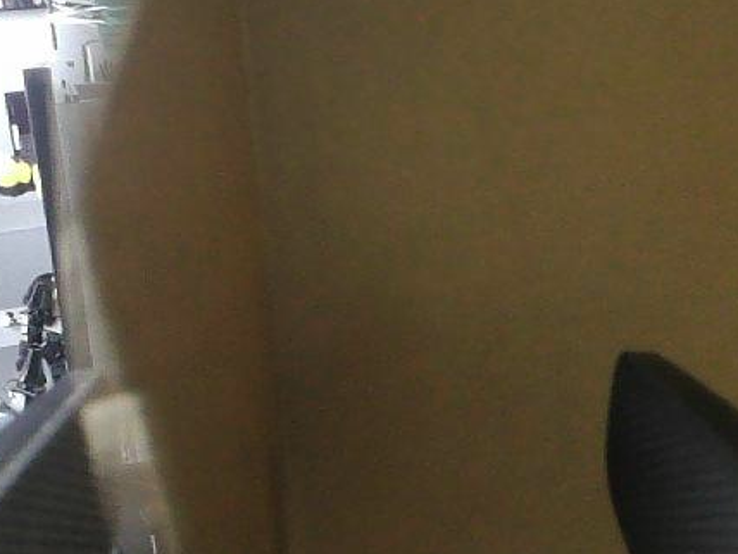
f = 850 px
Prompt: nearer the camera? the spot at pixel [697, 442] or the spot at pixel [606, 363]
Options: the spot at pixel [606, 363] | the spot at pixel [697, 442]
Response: the spot at pixel [697, 442]

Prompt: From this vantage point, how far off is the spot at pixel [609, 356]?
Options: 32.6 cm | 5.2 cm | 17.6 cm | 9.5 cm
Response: 17.6 cm

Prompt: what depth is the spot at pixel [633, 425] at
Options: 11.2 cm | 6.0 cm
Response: 11.2 cm

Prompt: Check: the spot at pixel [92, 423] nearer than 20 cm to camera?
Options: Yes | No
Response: Yes

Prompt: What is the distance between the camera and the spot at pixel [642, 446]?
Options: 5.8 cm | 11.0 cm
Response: 11.0 cm

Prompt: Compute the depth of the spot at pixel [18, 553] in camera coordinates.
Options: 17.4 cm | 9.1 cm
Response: 9.1 cm

